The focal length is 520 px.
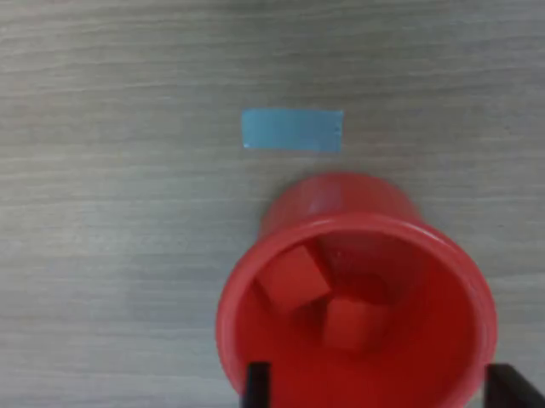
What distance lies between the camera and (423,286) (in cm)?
22.7

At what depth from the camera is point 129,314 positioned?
26.9 cm

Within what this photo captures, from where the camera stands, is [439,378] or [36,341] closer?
[439,378]

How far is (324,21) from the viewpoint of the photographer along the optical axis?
21.1 cm

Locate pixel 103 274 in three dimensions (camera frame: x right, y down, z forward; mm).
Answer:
(-84, 34, 261)

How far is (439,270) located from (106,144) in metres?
0.154

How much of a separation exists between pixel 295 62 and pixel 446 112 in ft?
0.222

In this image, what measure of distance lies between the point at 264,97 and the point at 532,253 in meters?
0.143

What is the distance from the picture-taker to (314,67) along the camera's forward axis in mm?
218

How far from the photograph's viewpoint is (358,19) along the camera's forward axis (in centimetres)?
21.0

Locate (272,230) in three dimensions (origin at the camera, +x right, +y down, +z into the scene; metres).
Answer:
(0.000, 0.008, 0.168)

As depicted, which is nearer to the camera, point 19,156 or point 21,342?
point 19,156

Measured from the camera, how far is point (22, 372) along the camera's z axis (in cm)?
28.7

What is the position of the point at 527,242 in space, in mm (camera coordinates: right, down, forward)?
(118, 17, 242)

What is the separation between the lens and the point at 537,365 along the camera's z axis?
0.267 m

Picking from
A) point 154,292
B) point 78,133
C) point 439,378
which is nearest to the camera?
point 439,378

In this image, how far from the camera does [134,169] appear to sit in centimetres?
23.9

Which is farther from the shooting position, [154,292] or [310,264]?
[154,292]

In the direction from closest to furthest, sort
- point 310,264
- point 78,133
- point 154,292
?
1. point 310,264
2. point 78,133
3. point 154,292

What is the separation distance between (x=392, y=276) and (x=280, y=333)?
0.195 ft

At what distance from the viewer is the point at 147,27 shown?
0.216 meters

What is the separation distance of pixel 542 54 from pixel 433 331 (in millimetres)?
119

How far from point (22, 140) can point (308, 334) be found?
0.510ft
